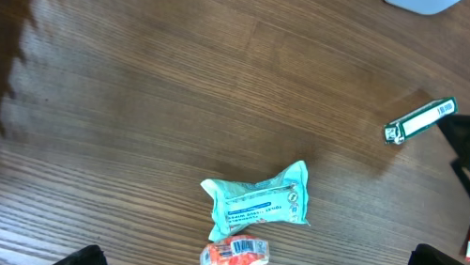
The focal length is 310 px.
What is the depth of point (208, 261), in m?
0.320
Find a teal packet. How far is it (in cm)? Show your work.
Location: (270, 200)
Edge pixels: (213, 209), (306, 191)
Size in the image = sqrt((306 - 213)^2 + (209 - 191)^2) = 95 px
Real size ≈ 10.7 cm
Depth = focal length * real size / size in the image = 310 * 10.7 / 95 = 34.9 cm
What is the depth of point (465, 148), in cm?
29.6
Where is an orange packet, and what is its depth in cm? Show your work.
Location: (236, 256)
Edge pixels: (201, 255), (268, 255)
Size in the image = 268 - 201 = 67 px
Real size ≈ 7.4 cm
Depth = focal length * real size / size in the image = 310 * 7.4 / 67 = 34.2 cm
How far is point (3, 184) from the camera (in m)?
0.302
